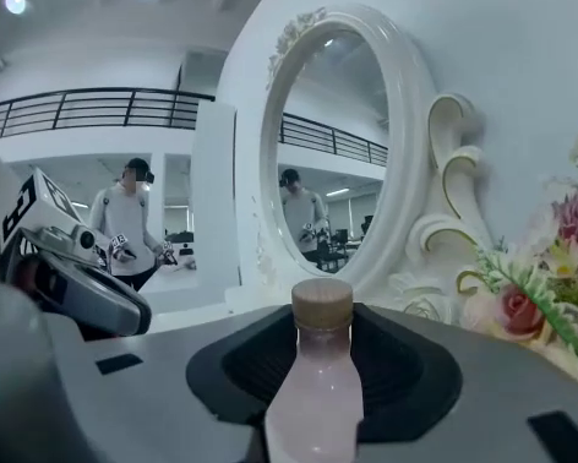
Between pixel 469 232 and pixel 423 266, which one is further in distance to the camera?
pixel 423 266

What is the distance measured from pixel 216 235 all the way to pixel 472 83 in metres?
1.157

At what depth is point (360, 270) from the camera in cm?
23.8

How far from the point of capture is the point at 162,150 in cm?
246.7

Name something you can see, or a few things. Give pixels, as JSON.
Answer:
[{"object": "small container", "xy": [316, 390]}]

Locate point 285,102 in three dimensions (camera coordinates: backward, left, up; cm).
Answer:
(-50.2, 2.2, 40.1)

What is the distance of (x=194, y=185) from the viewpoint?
1009 millimetres

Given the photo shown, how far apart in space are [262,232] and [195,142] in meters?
0.825

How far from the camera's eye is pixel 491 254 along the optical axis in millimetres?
99

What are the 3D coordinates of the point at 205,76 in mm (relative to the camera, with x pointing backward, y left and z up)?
(-3045, 1901, 3151)

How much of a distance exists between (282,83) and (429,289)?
2.011ft

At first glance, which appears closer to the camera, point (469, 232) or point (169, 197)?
point (469, 232)

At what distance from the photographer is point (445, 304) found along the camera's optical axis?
140 millimetres

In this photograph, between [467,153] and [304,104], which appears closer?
[467,153]

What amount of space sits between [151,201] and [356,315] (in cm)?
312.7

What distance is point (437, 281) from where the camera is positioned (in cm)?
15.3

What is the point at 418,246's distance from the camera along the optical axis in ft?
0.549

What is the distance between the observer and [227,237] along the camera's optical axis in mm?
1091
